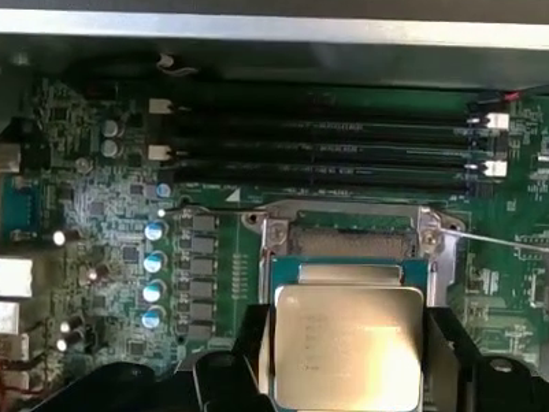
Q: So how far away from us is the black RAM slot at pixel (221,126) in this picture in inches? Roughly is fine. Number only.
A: 10
